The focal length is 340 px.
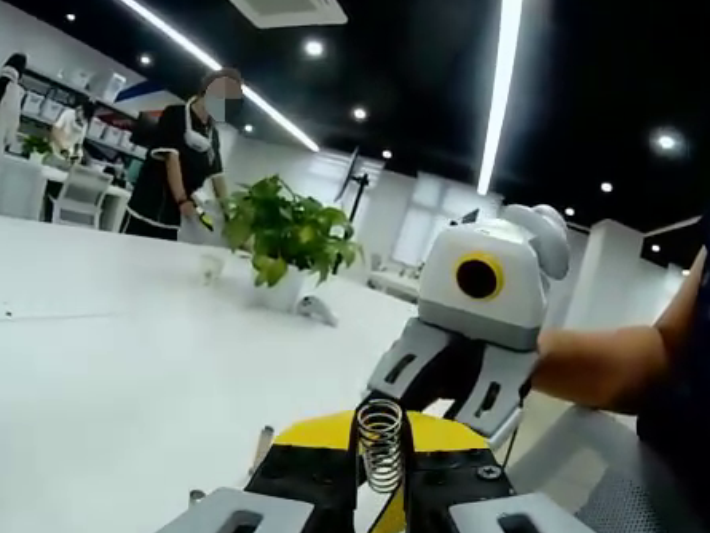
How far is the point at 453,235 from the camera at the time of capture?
0.580 feet

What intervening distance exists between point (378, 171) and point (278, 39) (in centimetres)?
290.6

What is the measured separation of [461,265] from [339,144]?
543.1 centimetres

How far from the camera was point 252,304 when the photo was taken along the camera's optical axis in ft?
2.814

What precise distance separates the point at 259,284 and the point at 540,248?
2.433 feet

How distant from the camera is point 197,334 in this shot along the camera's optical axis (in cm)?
53.5

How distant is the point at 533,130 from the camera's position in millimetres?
2961

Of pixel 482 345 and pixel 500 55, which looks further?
pixel 500 55

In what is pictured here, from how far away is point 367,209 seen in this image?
5417 mm

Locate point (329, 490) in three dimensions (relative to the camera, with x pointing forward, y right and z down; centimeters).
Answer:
(6.7, -0.7, 5.3)

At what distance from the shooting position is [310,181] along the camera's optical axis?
17.530 feet

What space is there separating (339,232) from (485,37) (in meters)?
2.270

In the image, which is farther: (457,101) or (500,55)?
(457,101)

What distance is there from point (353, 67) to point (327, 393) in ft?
11.407

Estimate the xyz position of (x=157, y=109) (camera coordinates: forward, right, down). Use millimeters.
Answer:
(3931, -2938, -2222)

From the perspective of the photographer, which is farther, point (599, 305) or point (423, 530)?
point (599, 305)

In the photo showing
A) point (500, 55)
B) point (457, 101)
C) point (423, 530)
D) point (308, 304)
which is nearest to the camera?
point (423, 530)

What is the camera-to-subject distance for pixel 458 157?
440.8cm

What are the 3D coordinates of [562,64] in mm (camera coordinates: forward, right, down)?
(1901, 1558, -1564)

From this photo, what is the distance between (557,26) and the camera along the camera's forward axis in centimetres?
156.0

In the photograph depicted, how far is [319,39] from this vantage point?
2.786 metres

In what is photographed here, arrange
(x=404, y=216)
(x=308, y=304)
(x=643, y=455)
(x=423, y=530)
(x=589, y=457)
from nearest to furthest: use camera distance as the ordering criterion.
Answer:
(x=423, y=530) < (x=643, y=455) < (x=589, y=457) < (x=308, y=304) < (x=404, y=216)

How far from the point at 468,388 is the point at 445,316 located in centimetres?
4.5
